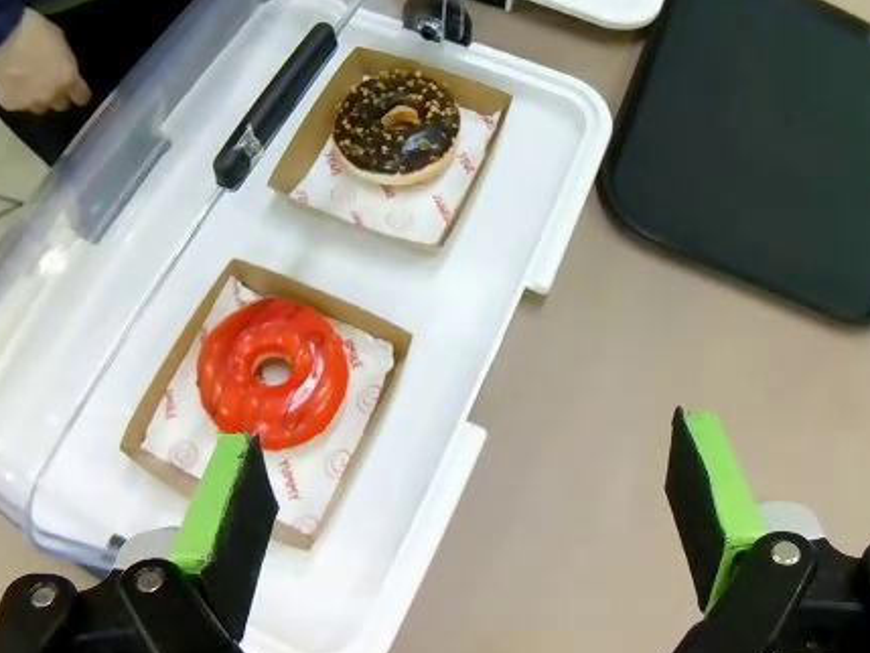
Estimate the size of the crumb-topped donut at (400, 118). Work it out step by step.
Actual size: about 8.8 cm
Edges: (335, 128), (459, 128)
Apparent size = 459 - 335 = 124 px
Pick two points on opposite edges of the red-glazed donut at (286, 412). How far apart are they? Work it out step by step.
Actual size: about 8.9 cm
Edges: (205, 344), (342, 400)
Apparent size = sqrt((342 - 205)^2 + (400 - 344)^2) = 148 px
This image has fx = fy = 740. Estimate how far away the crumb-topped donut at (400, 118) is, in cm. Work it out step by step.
Depth = focal length * actual size / apparent size = 740 * 8.8 / 124 = 52.5 cm
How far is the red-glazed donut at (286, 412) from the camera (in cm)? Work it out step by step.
Depth = focal length * actual size / apparent size = 740 * 8.9 / 148 = 44.5 cm
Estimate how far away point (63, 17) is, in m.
0.706
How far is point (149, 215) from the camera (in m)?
0.301
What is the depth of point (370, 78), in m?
0.546
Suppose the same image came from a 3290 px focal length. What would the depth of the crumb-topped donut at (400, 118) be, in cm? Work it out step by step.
Depth = focal length * actual size / apparent size = 3290 * 8.8 / 124 = 233.5 cm
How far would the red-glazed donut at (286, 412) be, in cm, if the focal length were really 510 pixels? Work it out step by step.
Depth = focal length * actual size / apparent size = 510 * 8.9 / 148 = 30.7 cm
